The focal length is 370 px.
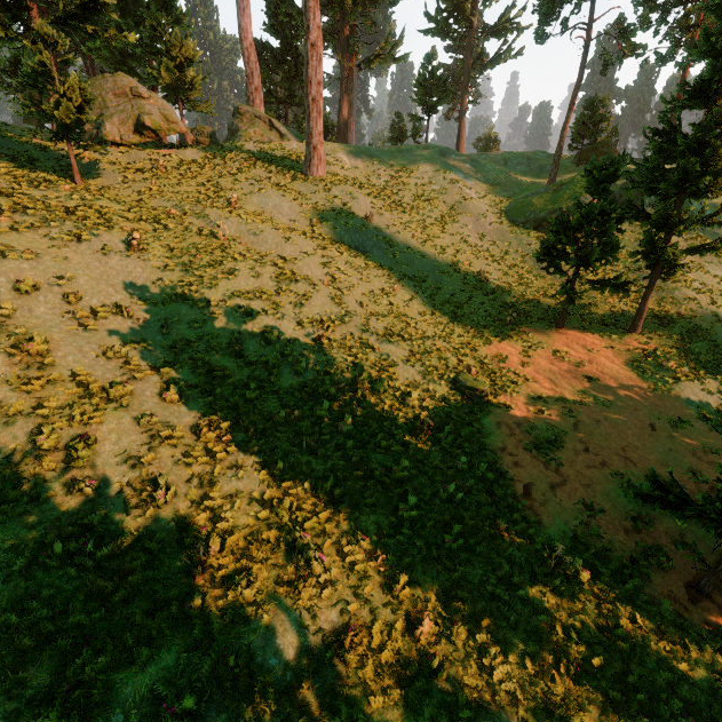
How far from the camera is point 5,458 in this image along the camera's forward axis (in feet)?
24.0

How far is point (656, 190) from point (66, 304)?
24649 mm

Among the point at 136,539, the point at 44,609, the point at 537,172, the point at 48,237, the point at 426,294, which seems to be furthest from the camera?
the point at 537,172

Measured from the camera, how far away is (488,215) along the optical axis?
1167 inches

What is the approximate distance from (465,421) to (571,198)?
23107 millimetres

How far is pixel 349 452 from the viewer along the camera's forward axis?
35.5 feet

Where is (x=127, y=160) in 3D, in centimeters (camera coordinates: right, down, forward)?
(-1453, -1248, 2287)

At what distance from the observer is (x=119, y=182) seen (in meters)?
19.5

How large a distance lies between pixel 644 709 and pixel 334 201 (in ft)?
84.4

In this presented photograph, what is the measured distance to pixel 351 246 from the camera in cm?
2251

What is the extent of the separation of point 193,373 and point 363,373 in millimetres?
5848

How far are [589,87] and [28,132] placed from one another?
99.4 metres

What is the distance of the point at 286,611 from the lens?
6.66 metres

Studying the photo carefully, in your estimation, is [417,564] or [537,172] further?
[537,172]

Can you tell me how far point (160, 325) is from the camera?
12.8 m

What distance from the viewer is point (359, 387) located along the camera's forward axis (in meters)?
13.8

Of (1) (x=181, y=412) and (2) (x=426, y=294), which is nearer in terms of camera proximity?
(1) (x=181, y=412)

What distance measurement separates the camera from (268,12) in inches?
1809

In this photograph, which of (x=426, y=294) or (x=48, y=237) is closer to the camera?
(x=48, y=237)

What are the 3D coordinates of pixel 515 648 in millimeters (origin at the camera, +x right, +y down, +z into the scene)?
(3094, 5743, 7318)

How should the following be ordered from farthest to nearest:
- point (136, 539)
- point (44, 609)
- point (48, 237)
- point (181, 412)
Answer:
point (48, 237), point (181, 412), point (136, 539), point (44, 609)

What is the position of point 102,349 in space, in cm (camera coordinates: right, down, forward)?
(-749, -33, 1065)

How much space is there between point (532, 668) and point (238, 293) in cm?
1414
